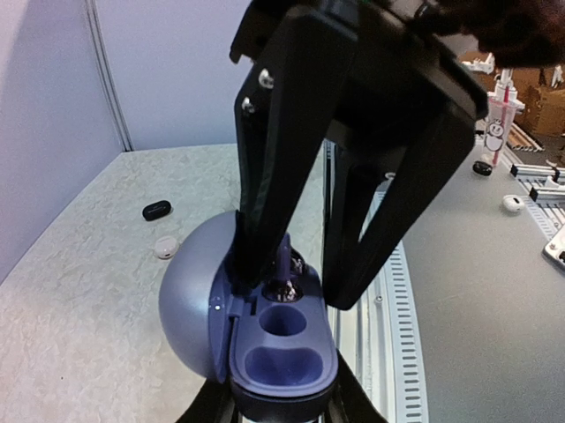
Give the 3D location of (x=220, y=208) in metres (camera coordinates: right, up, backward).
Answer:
(-0.126, -0.002, -0.628)

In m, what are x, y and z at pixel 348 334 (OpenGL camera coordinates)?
(0.091, -0.169, -0.369)

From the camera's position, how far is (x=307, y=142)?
0.250 ft

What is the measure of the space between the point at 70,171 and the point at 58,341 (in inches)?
21.82

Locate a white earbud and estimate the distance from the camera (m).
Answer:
(163, 247), 0.535 m

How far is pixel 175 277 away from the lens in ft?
0.218

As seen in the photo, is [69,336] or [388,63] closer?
[388,63]

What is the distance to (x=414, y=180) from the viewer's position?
0.285 ft

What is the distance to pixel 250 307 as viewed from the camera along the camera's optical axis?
0.084 meters

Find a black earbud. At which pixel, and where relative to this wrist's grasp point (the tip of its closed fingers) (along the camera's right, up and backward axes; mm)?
[157,210], offset (-265, 47, -522)

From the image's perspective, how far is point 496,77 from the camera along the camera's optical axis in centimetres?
103.0

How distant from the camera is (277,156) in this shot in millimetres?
76

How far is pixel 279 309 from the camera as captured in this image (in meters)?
0.084

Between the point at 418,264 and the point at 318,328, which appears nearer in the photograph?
the point at 318,328

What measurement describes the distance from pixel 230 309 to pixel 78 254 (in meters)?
0.631

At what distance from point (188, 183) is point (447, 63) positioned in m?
0.698

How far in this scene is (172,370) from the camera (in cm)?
34.2

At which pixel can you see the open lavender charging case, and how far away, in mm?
(284,356), 69 mm

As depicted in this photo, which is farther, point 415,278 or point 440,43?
point 415,278

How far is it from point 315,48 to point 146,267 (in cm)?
52.1
